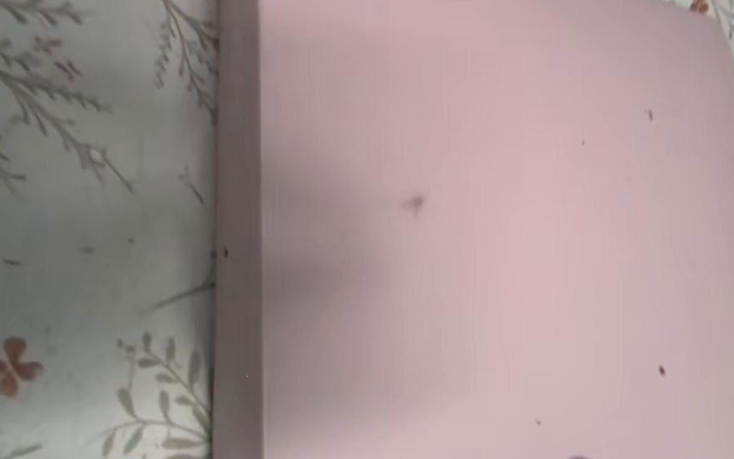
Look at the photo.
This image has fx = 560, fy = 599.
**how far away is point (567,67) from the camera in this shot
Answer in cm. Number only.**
20.0

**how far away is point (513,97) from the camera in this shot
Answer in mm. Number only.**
183

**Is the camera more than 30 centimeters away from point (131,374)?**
Nope

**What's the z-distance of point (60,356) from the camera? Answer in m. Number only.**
0.128

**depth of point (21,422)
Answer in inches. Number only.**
4.9

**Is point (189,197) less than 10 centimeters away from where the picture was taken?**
Nope

